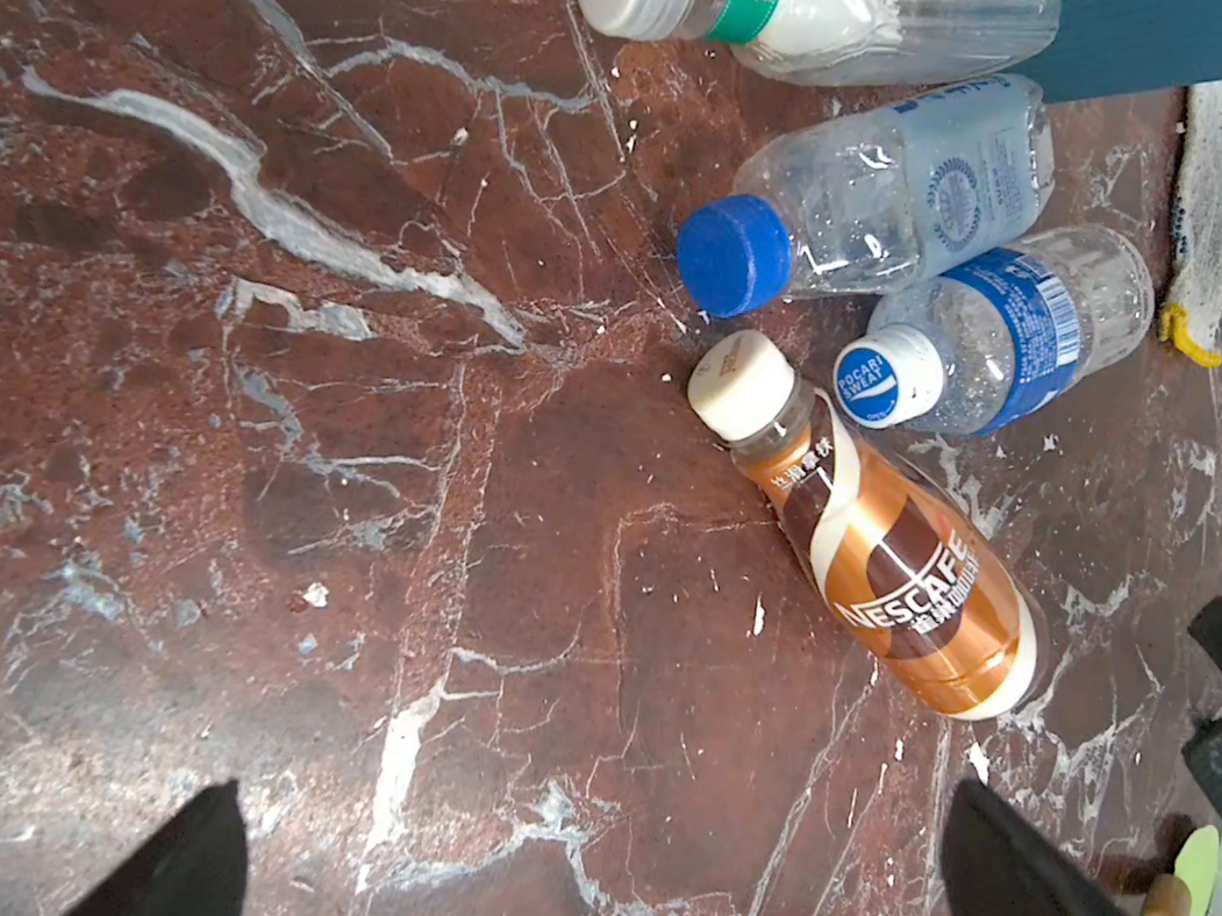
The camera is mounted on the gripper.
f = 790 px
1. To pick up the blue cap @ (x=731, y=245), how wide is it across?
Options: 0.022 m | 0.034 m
0.034 m
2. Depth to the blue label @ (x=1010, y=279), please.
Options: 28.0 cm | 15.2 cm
28.0 cm
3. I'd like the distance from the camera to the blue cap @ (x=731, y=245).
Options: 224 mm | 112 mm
224 mm
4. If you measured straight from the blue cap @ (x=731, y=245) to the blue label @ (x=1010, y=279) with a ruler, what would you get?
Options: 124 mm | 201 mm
124 mm
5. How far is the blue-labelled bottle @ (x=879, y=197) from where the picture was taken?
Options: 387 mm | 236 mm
236 mm
